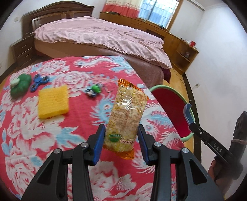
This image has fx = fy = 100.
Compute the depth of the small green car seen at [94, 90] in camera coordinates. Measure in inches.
about 8.6 inches

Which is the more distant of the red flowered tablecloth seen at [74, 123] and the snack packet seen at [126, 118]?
the red flowered tablecloth

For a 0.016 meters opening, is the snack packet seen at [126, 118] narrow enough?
nope

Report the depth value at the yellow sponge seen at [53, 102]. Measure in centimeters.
about 16.8 centimeters

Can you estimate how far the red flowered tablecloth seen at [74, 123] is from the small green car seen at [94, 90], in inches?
about 3.6 inches

